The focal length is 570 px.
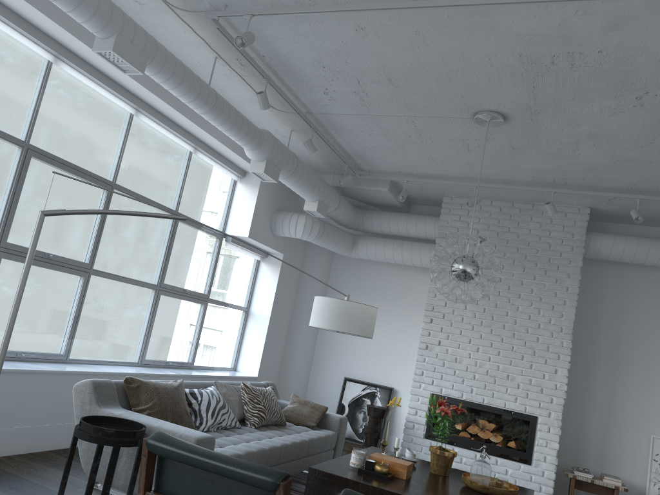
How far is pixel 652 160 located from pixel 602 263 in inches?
85.7

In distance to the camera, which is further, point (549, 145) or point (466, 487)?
point (549, 145)

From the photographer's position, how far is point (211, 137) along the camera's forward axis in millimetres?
5695

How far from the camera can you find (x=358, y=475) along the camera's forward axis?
11.9ft

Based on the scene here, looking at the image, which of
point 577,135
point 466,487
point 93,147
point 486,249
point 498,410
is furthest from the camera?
point 93,147

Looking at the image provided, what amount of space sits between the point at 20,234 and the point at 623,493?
18.4 meters

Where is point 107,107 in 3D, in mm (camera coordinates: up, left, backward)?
(5293, 8384, -21581)

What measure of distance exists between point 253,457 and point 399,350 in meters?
3.94

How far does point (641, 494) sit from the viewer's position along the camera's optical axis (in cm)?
615

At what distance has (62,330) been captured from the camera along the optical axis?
66.3 feet

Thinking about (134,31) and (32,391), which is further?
(32,391)

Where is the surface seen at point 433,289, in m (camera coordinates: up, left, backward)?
(-0.50, -1.24, -6.86)

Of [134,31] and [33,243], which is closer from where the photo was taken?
[33,243]

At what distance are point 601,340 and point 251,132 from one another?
464 cm

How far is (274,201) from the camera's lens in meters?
6.98

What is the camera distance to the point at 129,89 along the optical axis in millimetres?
4833

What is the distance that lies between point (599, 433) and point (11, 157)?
17763mm

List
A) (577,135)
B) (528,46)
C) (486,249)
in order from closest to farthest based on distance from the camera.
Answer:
(528,46), (486,249), (577,135)

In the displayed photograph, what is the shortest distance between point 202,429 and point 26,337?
58.1 feet

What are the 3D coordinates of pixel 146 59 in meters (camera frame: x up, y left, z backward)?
(1.24, 1.21, -3.76)

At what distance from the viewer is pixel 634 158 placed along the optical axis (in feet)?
16.1

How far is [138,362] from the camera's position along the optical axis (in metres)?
5.57

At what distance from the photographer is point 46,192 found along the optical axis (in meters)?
19.2
